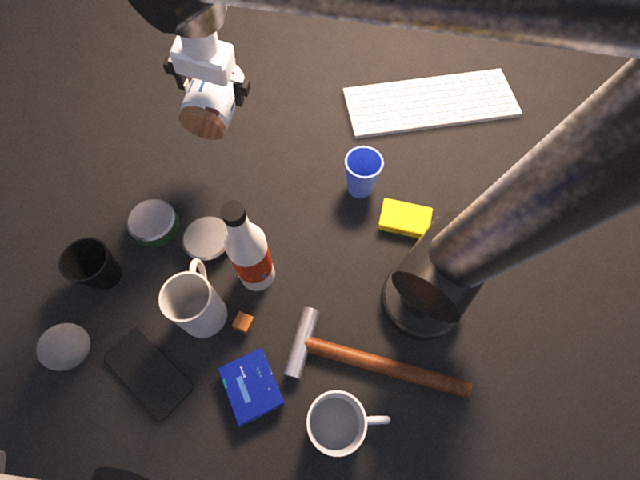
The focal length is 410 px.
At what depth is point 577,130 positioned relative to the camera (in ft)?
0.861

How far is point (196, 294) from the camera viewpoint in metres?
0.684

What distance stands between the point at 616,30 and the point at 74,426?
763 millimetres

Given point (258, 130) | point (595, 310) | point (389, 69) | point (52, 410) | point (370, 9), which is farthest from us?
point (389, 69)

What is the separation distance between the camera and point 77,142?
83.8cm

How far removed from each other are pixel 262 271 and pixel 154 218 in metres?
0.237

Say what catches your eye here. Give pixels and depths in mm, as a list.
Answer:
- jar (208, 108): 594 mm
- mug (191, 300): 690 mm
- hammer (363, 360): 630 mm
- keyboard (430, 103): 860 mm

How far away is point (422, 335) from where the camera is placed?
25.16 inches

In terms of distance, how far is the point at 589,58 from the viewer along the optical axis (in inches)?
37.00

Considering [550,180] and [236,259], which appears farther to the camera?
[236,259]

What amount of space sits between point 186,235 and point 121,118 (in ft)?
1.143

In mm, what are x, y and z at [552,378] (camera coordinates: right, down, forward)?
(367, 219, 643)

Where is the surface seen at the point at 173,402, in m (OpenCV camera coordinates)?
(-0.224, 0.247, 0.621)

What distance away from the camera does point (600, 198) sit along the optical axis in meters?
0.267

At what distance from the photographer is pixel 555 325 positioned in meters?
0.679

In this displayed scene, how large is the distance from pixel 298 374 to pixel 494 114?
2.146ft

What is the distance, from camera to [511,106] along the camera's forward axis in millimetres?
857

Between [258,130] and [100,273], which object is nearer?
[100,273]
